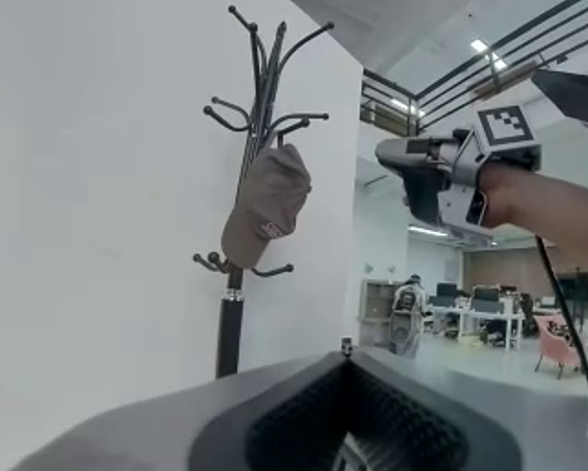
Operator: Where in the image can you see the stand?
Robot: (234, 303)
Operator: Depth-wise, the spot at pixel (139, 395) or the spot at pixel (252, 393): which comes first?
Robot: The spot at pixel (252, 393).
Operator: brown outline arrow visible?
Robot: No.
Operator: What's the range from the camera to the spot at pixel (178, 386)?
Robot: 789 mm.
